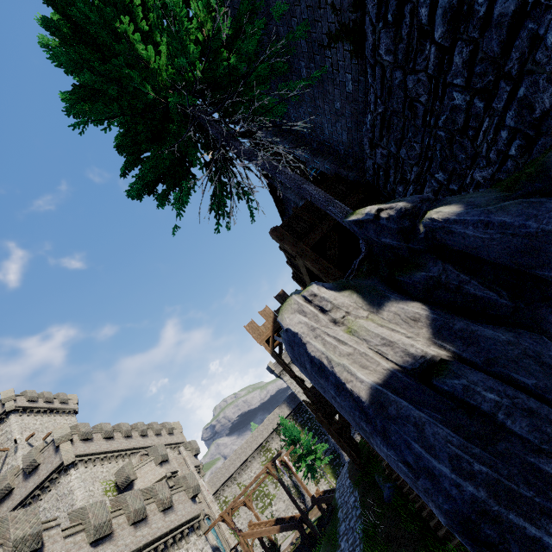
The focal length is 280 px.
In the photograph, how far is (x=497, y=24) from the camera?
10.6 ft

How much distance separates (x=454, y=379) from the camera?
2357 millimetres

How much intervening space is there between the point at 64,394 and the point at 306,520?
142 feet

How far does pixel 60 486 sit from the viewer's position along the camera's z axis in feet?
84.8

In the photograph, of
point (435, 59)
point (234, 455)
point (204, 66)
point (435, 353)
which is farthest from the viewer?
point (234, 455)

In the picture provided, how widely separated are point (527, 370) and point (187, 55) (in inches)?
268

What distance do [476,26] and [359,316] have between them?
389 cm

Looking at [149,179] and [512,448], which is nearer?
[512,448]

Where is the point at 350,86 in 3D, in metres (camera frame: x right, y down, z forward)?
(1.75, -4.43, 6.46)

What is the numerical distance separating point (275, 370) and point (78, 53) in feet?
186

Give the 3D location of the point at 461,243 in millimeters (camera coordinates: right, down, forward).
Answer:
(1828, -318, 2715)

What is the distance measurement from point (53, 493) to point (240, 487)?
35921 millimetres

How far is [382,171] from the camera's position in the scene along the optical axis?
6848mm

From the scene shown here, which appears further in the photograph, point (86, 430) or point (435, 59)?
point (86, 430)

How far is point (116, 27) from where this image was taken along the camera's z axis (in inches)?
188

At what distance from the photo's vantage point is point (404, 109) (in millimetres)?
5297

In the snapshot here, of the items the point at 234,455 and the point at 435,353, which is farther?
the point at 234,455

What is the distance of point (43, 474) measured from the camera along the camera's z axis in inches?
1039

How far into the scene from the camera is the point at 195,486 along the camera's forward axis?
24.2 meters

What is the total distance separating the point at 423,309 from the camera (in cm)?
312

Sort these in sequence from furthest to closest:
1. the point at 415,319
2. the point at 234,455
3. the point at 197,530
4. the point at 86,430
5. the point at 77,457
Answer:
1. the point at 234,455
2. the point at 86,430
3. the point at 77,457
4. the point at 197,530
5. the point at 415,319

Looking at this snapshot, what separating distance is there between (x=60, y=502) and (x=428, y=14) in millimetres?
38944

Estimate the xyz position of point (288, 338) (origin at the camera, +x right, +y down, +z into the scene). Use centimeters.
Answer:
(18, 92, 405)
